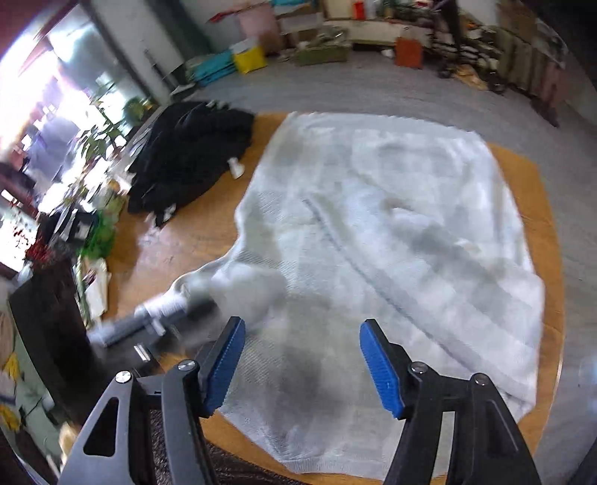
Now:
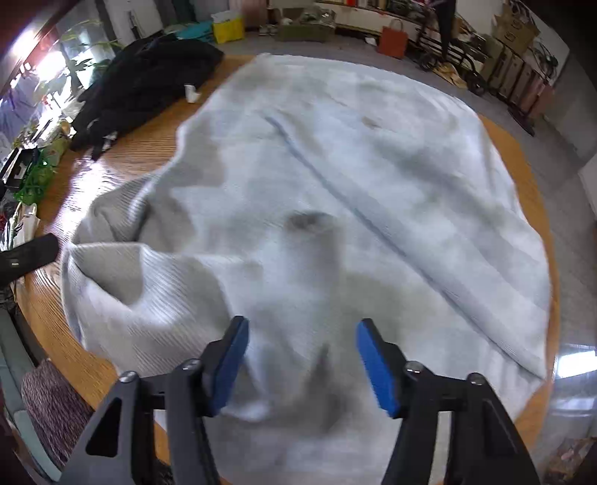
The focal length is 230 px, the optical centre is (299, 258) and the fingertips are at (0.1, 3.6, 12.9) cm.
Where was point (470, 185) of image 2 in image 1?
[473, 249]
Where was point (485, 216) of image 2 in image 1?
[486, 274]
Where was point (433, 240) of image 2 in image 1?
[434, 305]
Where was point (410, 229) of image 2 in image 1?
[416, 300]
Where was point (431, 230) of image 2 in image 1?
[433, 297]
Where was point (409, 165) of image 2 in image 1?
[419, 243]
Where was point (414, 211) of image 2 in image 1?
[420, 283]
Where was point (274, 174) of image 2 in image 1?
[317, 260]
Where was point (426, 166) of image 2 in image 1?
[433, 241]
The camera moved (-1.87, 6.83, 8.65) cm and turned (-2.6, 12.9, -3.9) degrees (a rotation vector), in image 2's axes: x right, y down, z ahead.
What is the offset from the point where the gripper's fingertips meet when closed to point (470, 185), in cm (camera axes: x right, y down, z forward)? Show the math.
In image 1: (473, 249)
Lens distortion: large, but it has little effect on this depth
Without the rotation = (473, 249) rotated by (2.6, -12.9, 3.9) degrees = (403, 249)
Disparity in x = 403 - 470 = -67 px
Pixels from centre = 403 - 299 = 104 px
Depth = (focal length * move right - pixels from centre * move ahead) / disparity = (230 * (-1.87) - 104 * 8.65) / (-67) = (-430.1 - 899.6) / (-67) = -1329.7 / (-67) = 19.8 cm
Right of the camera ~ 19.6 cm
Down from the camera ~ -8.3 cm
Offset = (right, down, depth) - fingertips = (19.6, -8.3, 19.8) - (0.1, 3.6, 12.9) = (19.5, -11.9, 6.9) cm
Would closing now pinch that exact spot? no
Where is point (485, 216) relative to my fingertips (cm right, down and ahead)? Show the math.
In image 1: (486, 274)
Lens distortion: large, but it has little effect on this depth
Without the rotation = (486, 274) rotated by (2.6, -12.9, 3.9) degrees = (411, 271)
Disparity in x = 411 - 485 = -74 px
Pixels from centre = 411 - 299 = 112 px
Depth = (focal length * move right - pixels from centre * move ahead) / disparity = (230 * (-1.87) - 112 * 8.65) / (-74) = (-430.1 - 968.8) / (-74) = -1398.9 / (-74) = 18.9 cm
Right of the camera ~ 20.7 cm
Down from the camera ~ -4.6 cm
Offset = (right, down, depth) - fingertips = (20.7, -4.6, 18.9) - (0.1, 3.6, 12.9) = (20.6, -8.2, 6.0) cm
Would closing now pinch that exact spot? no
